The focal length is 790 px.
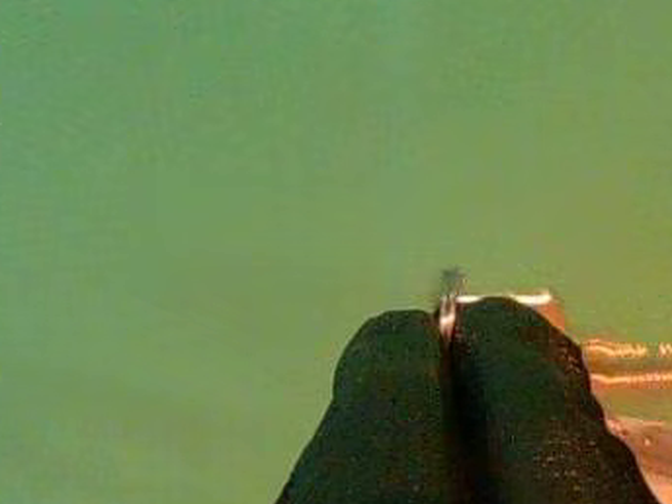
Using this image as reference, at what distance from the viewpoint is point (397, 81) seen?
13.2cm

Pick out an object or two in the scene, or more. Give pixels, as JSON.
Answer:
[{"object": "thin silvery metal key ring", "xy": [450, 307]}]

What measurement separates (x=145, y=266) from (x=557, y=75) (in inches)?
3.44

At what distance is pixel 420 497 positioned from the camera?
0.061 meters

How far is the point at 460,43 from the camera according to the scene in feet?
0.415

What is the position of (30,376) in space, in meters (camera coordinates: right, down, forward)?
(-0.069, 0.028, 0.183)

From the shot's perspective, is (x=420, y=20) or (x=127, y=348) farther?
(x=127, y=348)

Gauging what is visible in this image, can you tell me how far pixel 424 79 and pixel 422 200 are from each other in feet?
0.076

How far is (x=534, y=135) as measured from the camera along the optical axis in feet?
0.440

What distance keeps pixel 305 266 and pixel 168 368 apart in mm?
43

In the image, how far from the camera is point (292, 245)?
0.153m

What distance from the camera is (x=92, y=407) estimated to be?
18.6 centimetres

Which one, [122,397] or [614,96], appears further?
[122,397]

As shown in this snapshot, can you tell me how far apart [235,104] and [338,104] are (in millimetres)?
18

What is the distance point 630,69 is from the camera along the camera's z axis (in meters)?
0.126

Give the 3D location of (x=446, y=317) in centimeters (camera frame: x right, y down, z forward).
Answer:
(1.4, 0.8, 10.0)

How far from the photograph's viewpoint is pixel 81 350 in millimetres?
176

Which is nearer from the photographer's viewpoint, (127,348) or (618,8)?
(618,8)
